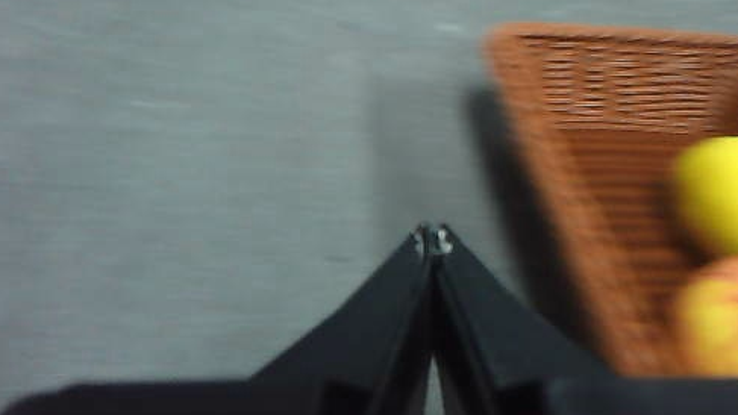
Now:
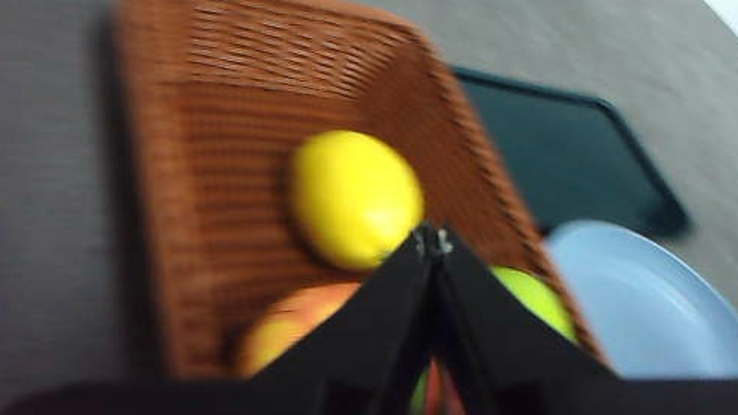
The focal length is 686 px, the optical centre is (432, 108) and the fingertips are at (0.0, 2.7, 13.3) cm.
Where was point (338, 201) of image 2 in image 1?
out of view
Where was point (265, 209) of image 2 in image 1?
[654, 232]
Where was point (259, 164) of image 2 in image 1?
[637, 193]
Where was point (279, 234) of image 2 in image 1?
[673, 255]
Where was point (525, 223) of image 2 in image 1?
out of view
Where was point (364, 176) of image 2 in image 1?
out of view
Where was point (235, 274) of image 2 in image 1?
[646, 289]
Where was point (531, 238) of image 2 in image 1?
out of view
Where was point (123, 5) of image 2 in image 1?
[487, 64]
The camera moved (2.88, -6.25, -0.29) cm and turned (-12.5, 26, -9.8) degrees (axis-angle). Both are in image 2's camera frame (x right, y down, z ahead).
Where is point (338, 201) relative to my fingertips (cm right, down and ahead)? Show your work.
Match in image 1: out of view, so can't triangulate
Estimated depth ≈ 31.9 cm
Right of the camera = (x − centre x) × depth / focal length = (338 − 432) × 31.9 / 686 = -4.4 cm
Down from the camera = (y − centre y) × depth / focal length = (201 − 108) × 31.9 / 686 = 4.3 cm
Offset = (right, down, depth) − fingertips = (-4.4, 4.3, 31.9) − (0.0, 2.7, 13.3) = (-4.4, 1.6, 18.6) cm
Between the fingers? no
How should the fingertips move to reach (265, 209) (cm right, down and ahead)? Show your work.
Match in image 1: (654, 232)
Lens distortion: small
With the camera's turn undone = (654, 232) rotated by (12.5, -26, 9.8) degrees = (324, 85)
Disparity in y = 85 − 209 = -124 px
Pixels from centre = 85 − 108 = -23 px
Depth = (focal length × move down − pixels from centre × move ahead) / disparity = (686 × (-6.25) − (-23) × (-0.29)) / (-124) = (-4287.5 − 6.67) / (-124) = -4294.17 / (-124) = 34.6 cm
Right of the camera = (x − centre x) × depth / focal length = (265 − 432) × 34.6 / 686 = -8.4 cm
Down from the camera = (y − centre y) × depth / focal length = (209 − 108) × 34.6 / 686 = 5.1 cm
Offset = (right, down, depth) − fingertips = (-8.4, 5.1, 34.6) − (0.0, 2.7, 13.3) = (-8.4, 2.4, 21.3) cm
Between the fingers? no
